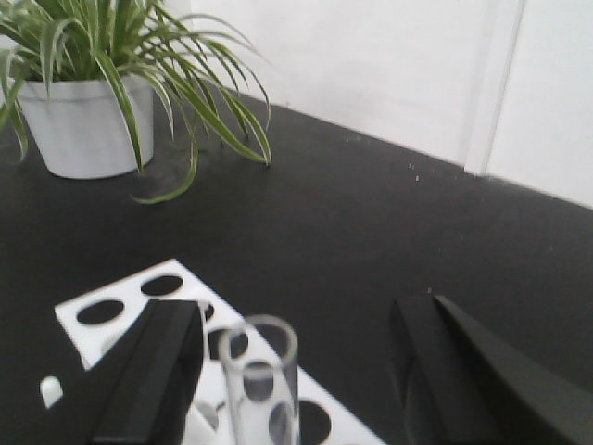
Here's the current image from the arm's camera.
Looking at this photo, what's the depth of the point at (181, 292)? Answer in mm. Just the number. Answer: 266
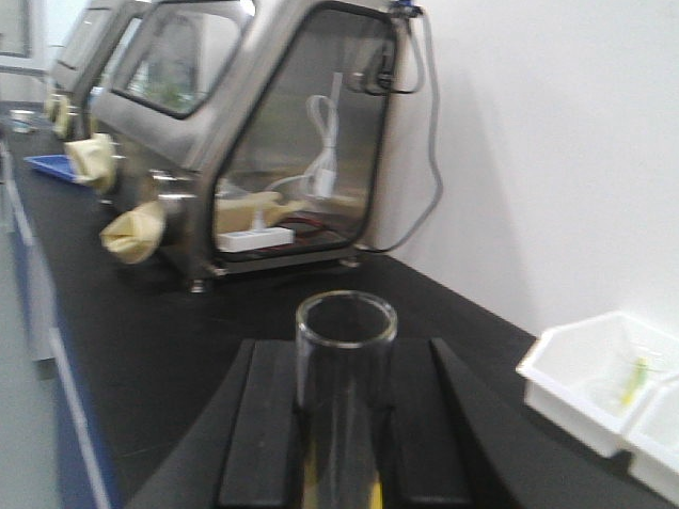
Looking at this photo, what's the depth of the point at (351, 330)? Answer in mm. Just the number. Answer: 105
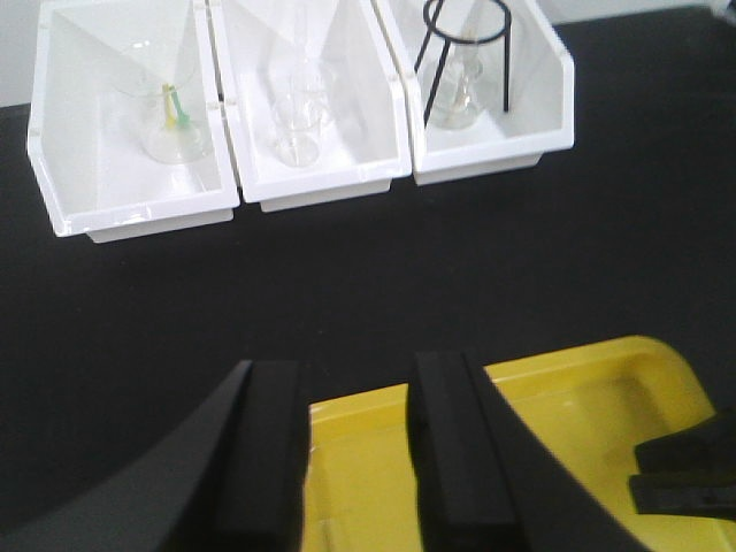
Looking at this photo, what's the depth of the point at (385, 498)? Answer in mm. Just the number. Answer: 428
